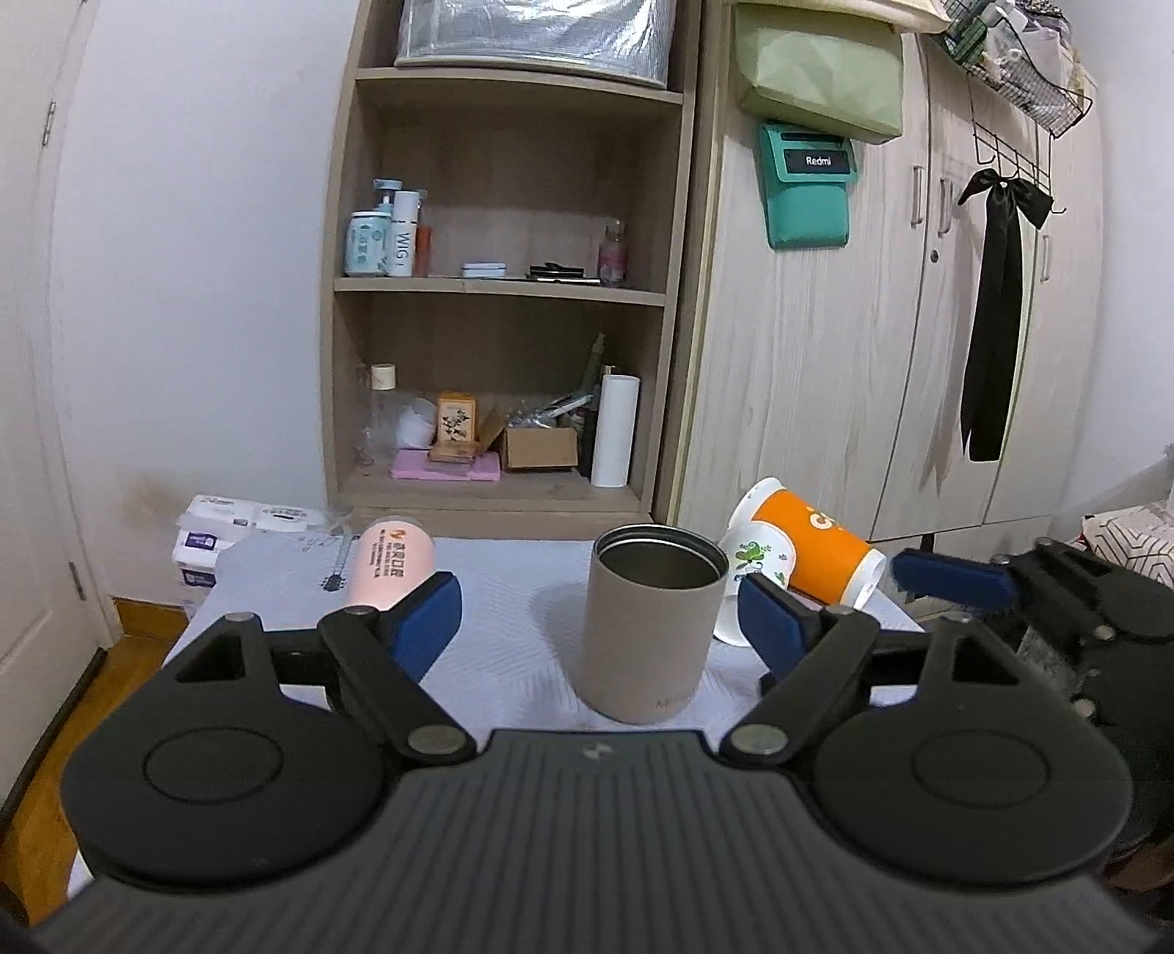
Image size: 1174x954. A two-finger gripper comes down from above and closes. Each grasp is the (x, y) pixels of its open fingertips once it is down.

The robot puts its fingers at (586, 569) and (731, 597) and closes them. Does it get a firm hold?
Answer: Yes

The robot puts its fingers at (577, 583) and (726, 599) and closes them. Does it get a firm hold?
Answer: Yes

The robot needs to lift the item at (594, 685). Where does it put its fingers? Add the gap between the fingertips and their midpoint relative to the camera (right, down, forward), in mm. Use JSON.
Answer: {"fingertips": [[575, 586], [729, 612]], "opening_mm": 90, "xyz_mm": [34, 84, 302]}

